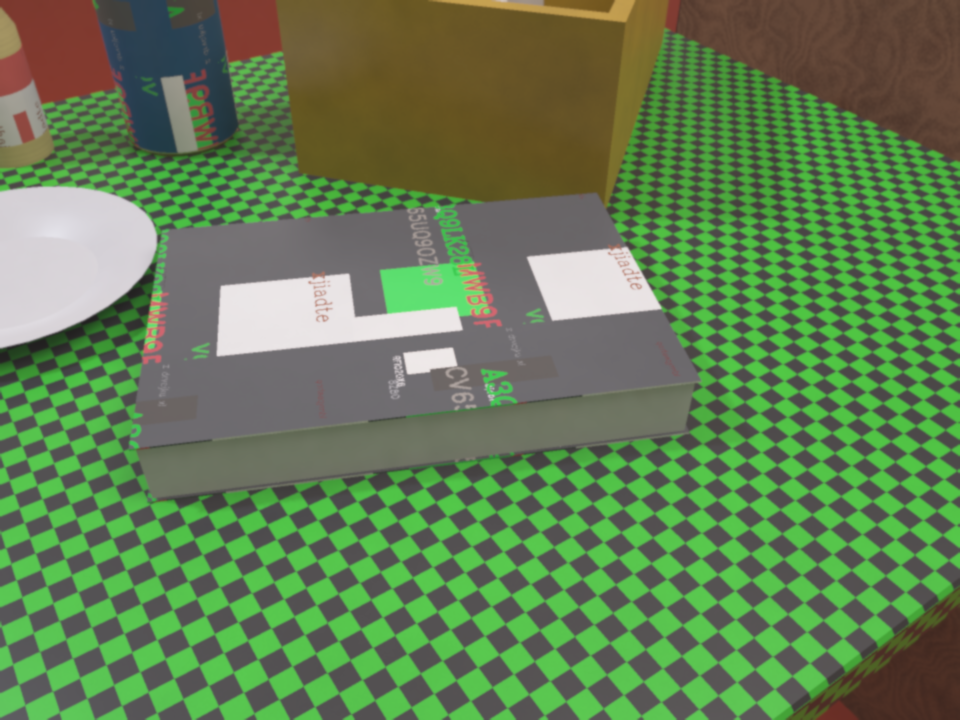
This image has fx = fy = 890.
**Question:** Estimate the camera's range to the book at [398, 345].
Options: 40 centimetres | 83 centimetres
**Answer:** 40 centimetres

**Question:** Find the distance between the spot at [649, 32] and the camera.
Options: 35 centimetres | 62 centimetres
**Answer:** 62 centimetres

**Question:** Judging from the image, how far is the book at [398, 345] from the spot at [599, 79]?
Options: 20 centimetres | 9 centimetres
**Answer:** 20 centimetres

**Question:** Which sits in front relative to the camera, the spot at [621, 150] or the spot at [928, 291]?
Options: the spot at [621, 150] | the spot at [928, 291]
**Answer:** the spot at [928, 291]

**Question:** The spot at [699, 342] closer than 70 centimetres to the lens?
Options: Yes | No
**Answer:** Yes

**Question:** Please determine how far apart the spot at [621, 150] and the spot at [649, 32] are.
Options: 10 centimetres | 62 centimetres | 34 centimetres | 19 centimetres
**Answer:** 10 centimetres

